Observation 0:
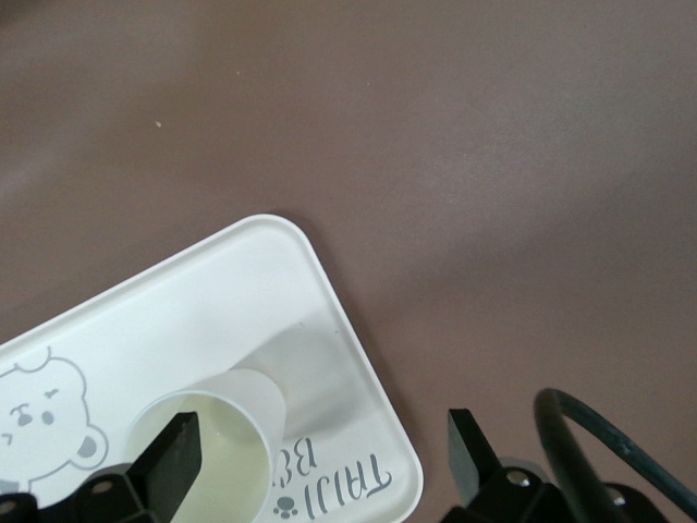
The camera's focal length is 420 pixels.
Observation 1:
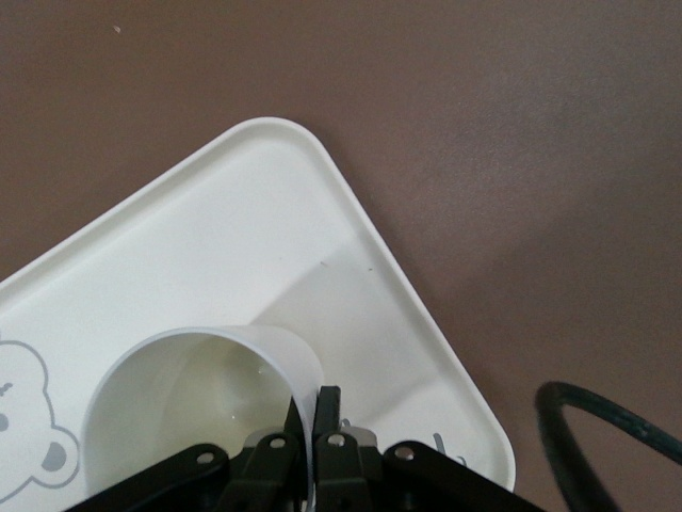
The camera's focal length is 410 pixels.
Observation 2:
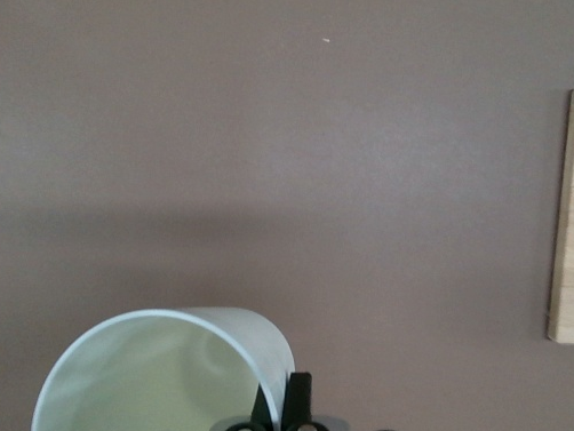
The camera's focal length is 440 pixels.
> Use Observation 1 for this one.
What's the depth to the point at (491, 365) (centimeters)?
20.0cm
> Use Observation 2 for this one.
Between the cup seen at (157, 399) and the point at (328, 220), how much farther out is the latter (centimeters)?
22.0cm
